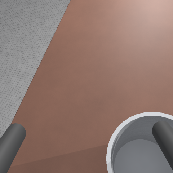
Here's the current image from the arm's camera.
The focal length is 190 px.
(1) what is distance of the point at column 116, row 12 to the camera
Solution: about 323 mm
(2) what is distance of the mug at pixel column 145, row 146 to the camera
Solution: about 215 mm
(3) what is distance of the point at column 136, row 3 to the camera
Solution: about 324 mm
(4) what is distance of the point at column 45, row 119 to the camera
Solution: about 254 mm
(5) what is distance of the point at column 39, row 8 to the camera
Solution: about 1785 mm
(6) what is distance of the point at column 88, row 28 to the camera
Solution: about 316 mm
